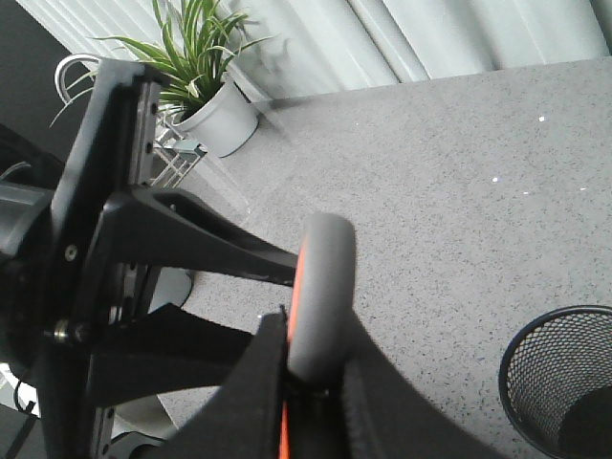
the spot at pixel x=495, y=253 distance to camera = 45.7 centimeters
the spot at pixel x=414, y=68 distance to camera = 78.2 centimeters
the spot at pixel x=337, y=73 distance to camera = 93.5 centimeters
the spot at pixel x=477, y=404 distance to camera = 37.1 centimeters
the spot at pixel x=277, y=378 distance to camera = 8.3 centimeters
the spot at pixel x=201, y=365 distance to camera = 19.1 centimeters
